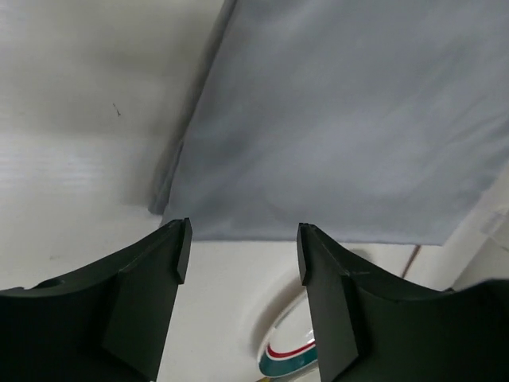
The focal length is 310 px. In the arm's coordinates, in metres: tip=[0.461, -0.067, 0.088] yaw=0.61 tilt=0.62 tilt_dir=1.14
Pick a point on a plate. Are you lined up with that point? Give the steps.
Plate: at (287, 350)
Going straight down, the gripper lands at: (189, 168)
Gap right in the picture ≈ 0.117 m
Gap up in the picture ≈ -0.339 m
Picture right, in the arm's axes = (cos(yaw), sin(yaw)) = (cos(0.61), sin(0.61)) = (0.820, 0.573)
Picture up, in the arm's axes = (-sin(yaw), cos(yaw)) = (-0.573, 0.820)
Move = gap right * picture right + gap up * picture up = 0.117 * (0.820, 0.573) + (-0.339) * (-0.573, 0.820) = (0.290, -0.211) m
Target = tip + move = (0.461, -0.067) + (0.290, -0.211) = (0.751, -0.278) m
Distance to move = sqrt(0.290^2 + (-0.211)^2) = 0.359 m
Lined up (within 0.02 m)? 0.359 >= 0.02, so no
